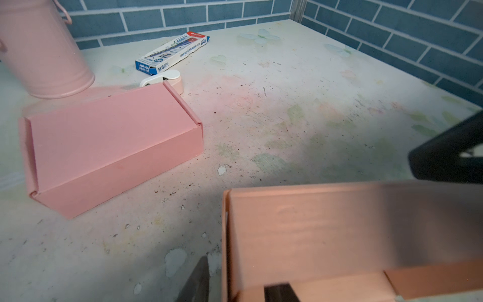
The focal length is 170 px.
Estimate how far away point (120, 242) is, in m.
0.157
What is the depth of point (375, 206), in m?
0.075
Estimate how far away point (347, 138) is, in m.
0.265
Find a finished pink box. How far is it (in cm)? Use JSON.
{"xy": [94, 147], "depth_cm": 16.2}
